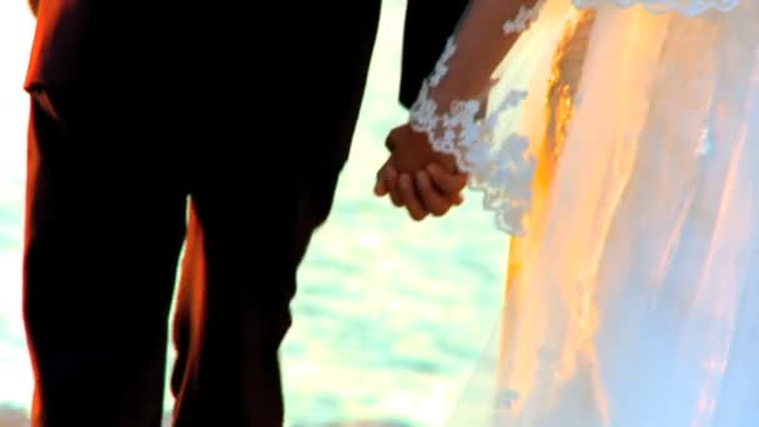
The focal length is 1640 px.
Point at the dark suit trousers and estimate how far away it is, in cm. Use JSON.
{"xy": [144, 231], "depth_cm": 231.0}
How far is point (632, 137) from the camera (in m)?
2.102
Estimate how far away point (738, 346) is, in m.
2.071
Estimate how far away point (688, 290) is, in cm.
207.9
